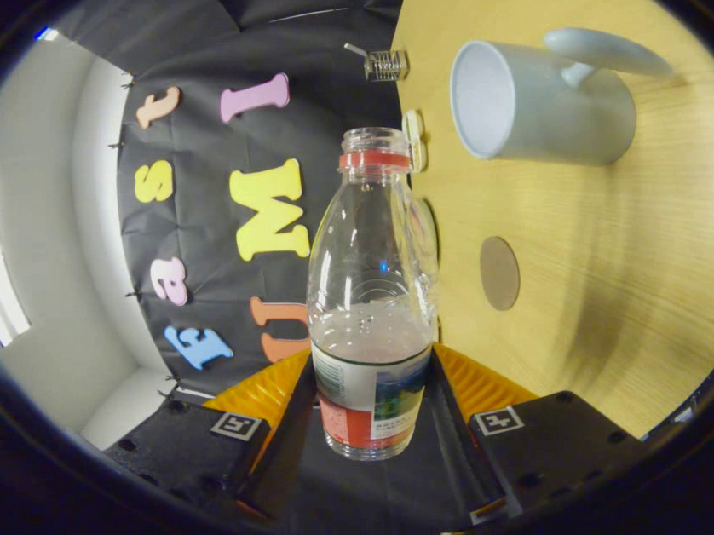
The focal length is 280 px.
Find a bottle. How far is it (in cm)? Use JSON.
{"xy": [372, 255], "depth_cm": 10.5}
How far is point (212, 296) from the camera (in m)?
1.00
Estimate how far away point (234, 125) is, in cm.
86.9
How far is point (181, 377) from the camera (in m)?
1.12
